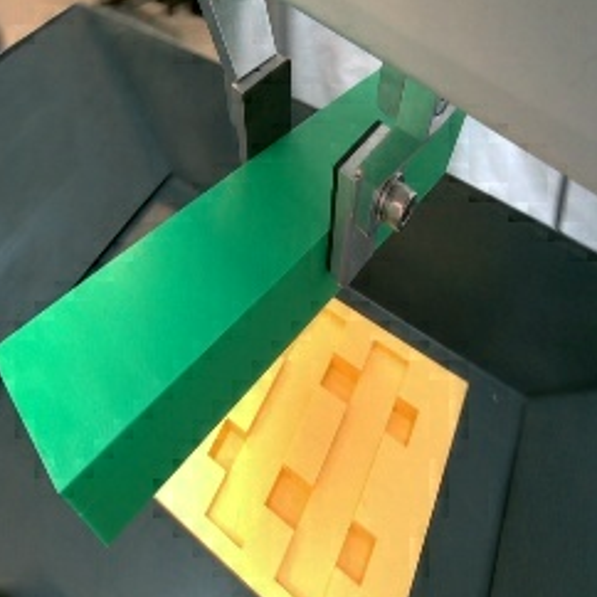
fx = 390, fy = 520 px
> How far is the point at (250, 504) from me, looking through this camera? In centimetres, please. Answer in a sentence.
I'd estimate 34.7cm.
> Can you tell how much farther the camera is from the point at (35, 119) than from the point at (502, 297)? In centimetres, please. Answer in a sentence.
That's about 6.8cm.
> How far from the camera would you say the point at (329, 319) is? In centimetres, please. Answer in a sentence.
That's 43.3cm.
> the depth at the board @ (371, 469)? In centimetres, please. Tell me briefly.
Somewhere near 35.6cm.
